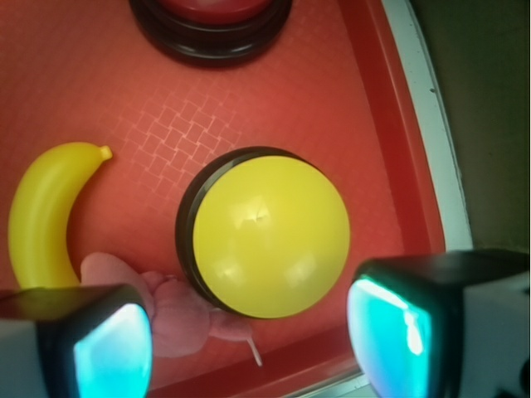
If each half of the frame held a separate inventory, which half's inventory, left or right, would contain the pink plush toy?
left
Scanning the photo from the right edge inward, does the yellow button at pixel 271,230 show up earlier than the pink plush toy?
yes
